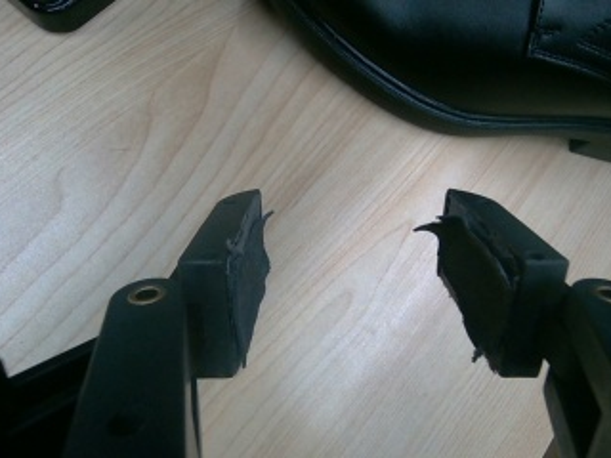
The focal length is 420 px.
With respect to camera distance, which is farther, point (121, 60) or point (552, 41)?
point (121, 60)

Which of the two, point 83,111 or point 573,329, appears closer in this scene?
point 573,329

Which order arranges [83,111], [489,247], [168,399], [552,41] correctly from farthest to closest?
[83,111] → [552,41] → [489,247] → [168,399]

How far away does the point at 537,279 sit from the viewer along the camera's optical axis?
2.91 inches

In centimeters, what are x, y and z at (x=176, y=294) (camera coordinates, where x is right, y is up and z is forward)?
(-2.3, -1.2, 7.6)

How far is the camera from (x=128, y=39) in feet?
0.669

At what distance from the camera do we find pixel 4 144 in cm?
18.6

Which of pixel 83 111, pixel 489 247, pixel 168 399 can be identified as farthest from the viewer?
pixel 83 111

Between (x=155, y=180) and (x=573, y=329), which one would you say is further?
(x=155, y=180)

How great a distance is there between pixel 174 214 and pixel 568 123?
0.671ft

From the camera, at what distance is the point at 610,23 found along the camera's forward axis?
0.553 feet

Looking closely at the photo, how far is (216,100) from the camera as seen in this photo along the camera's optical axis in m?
0.206

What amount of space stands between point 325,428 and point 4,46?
227 millimetres

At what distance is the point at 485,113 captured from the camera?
0.682 feet

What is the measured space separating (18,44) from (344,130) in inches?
6.20

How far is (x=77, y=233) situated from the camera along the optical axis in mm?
184

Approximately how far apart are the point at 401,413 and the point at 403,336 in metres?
0.035

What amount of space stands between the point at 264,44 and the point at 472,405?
210mm

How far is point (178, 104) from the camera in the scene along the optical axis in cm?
20.2

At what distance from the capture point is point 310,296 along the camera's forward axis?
19.5 centimetres

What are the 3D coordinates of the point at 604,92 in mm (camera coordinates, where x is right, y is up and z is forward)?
(142, 65, 190)

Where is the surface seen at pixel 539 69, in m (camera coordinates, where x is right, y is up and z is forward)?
(0.106, 0.072, 0.182)

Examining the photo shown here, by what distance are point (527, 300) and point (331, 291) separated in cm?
12.6
